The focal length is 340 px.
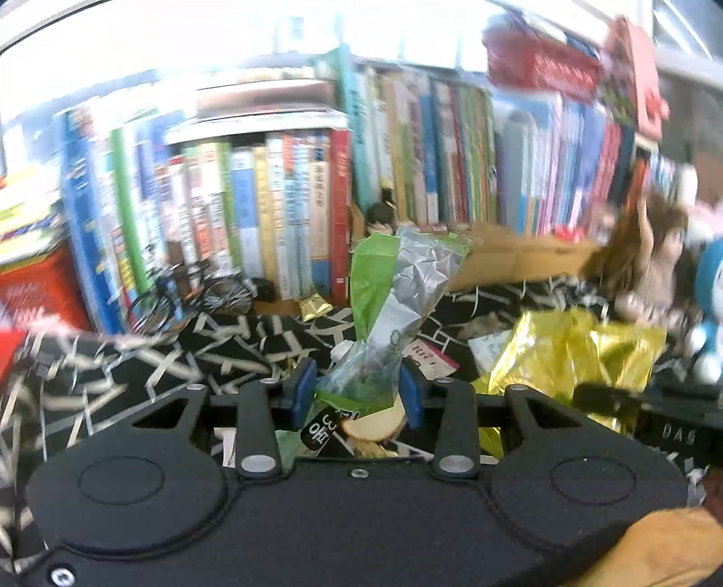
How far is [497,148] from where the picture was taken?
439 mm

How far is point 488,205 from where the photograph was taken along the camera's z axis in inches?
19.24

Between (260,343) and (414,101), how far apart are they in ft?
1.144

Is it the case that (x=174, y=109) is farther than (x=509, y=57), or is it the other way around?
(x=509, y=57)

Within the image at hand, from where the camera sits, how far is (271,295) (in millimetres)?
451

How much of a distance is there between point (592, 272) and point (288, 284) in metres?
0.536

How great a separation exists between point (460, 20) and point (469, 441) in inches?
29.11

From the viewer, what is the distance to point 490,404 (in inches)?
3.43

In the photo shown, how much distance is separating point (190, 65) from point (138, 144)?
31.0 cm

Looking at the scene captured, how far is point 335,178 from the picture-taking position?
0.357 m

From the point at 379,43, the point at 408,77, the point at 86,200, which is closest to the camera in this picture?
the point at 86,200

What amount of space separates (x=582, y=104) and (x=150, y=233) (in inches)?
25.81

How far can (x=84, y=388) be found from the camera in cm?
27.7

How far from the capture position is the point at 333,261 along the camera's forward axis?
16.45 inches

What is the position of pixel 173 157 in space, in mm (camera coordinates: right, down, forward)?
(-202, -138, 313)

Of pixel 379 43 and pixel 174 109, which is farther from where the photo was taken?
pixel 379 43

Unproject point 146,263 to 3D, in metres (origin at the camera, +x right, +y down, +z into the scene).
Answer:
(-0.257, -0.025, 0.353)

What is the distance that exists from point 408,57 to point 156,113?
0.478 meters

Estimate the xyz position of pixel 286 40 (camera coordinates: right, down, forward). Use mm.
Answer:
(-130, -436, 485)

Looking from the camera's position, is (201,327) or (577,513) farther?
(201,327)

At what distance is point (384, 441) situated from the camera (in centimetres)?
28.2

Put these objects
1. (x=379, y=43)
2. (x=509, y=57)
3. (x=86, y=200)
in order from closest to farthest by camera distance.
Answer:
(x=86, y=200) → (x=509, y=57) → (x=379, y=43)

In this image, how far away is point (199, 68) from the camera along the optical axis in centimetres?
47.3
